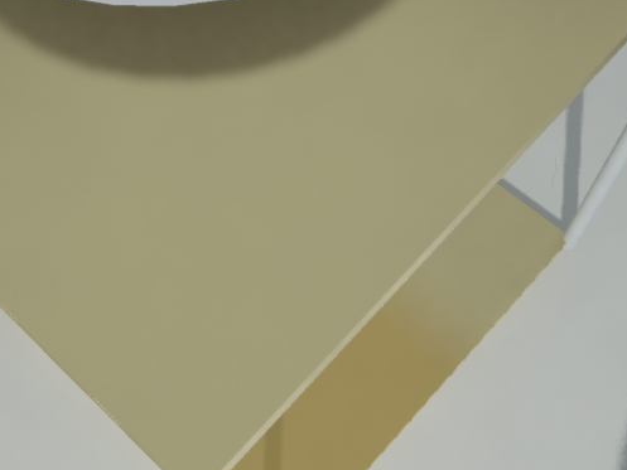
<question>Would you say the spot at (93, 206) or the spot at (514, 218) is farther from the camera?
(A) the spot at (93, 206)
(B) the spot at (514, 218)</question>
<answer>(B)</answer>
<question>Would you say the spot at (602, 171) or the spot at (135, 68) is farther from the camera?
(A) the spot at (135, 68)
(B) the spot at (602, 171)</question>
<answer>(B)</answer>
<question>Would you say the spot at (342, 243) or the spot at (492, 295) is farther from the camera?
(A) the spot at (492, 295)
(B) the spot at (342, 243)</question>
<answer>(A)</answer>
<question>Could you estimate how far the spot at (603, 0) is from the camera?
(A) 25.3 centimetres
(B) 37.6 centimetres</question>
<answer>(A)</answer>
